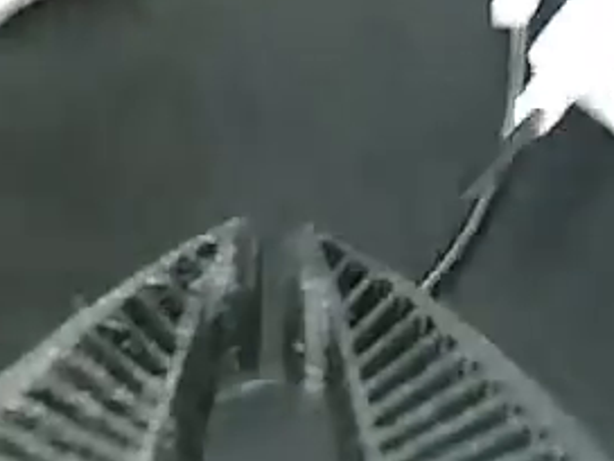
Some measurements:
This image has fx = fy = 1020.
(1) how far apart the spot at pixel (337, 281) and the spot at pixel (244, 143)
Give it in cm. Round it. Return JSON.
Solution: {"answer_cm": 11}
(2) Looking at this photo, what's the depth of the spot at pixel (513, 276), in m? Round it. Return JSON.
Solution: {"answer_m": 0.23}
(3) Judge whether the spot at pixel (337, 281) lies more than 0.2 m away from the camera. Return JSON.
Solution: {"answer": false}
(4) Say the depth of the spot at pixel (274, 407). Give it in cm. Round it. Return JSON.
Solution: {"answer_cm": 23}
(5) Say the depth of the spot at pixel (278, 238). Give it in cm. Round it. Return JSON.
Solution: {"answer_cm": 23}
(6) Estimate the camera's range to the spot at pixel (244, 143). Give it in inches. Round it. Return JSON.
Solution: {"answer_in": 9}
